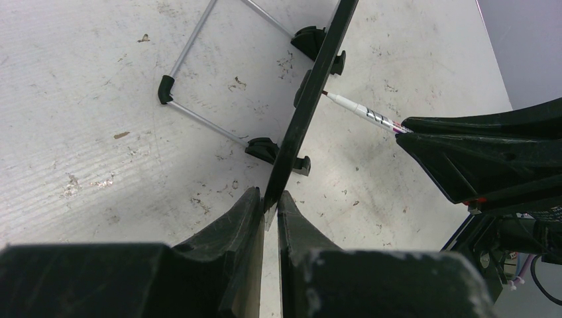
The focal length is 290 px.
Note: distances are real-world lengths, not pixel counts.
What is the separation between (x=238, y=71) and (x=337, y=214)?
0.671 feet

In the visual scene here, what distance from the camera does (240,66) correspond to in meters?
0.30

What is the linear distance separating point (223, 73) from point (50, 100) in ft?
0.48

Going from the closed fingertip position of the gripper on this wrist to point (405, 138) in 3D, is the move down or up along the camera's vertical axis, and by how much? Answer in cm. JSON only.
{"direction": "up", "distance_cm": 3.8}

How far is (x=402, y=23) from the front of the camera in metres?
0.45

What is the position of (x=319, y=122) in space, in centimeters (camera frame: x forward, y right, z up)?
(35.2, 4.9, 4.9)

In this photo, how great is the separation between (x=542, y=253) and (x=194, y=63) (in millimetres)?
598

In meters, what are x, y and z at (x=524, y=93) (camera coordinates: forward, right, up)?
(0.649, 0.562, 0.158)

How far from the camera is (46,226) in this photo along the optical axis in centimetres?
21.1

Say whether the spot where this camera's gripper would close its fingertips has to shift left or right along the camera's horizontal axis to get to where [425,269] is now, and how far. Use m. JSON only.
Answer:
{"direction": "right", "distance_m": 0.022}

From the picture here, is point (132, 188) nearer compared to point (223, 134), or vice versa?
point (132, 188)

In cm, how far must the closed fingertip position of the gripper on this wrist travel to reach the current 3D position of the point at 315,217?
19.9

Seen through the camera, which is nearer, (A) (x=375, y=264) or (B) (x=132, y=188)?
(A) (x=375, y=264)

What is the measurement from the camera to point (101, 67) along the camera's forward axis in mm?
238

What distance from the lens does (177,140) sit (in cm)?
26.4

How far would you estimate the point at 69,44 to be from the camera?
0.749ft

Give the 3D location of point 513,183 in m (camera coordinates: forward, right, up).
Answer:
(0.217, 0.180, -0.016)

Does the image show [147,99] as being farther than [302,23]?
No

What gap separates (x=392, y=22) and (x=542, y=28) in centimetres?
39.4

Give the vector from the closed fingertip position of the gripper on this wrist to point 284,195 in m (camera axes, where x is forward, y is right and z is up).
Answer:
(-0.020, 0.007, 0.002)

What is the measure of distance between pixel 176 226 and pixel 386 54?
375 mm

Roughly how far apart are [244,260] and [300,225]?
0.083ft

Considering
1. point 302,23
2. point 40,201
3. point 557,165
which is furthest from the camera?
point 302,23

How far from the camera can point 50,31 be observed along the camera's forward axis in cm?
22.3

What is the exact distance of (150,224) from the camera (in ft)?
0.81

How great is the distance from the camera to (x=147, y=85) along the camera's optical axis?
10.04 inches

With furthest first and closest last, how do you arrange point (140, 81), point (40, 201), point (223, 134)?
point (223, 134) > point (140, 81) > point (40, 201)
